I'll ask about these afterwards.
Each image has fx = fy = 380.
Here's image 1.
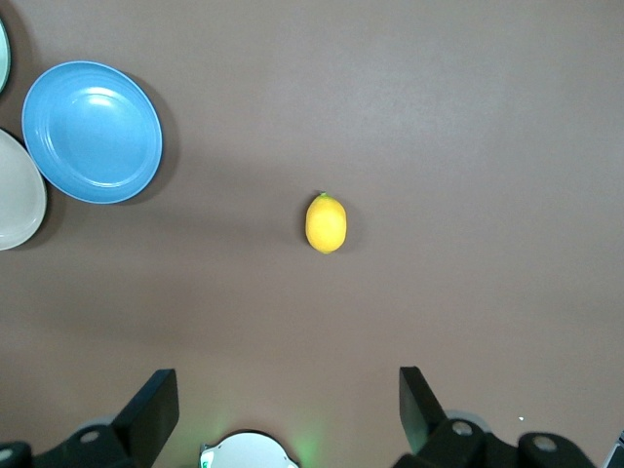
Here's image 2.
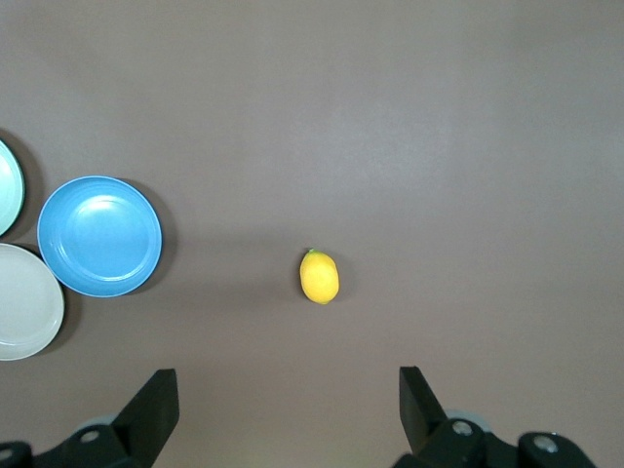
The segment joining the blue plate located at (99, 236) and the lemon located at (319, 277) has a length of 37.0 centimeters.
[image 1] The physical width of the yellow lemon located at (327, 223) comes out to 5.9 centimeters.
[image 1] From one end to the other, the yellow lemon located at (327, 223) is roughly 8.3 centimeters.
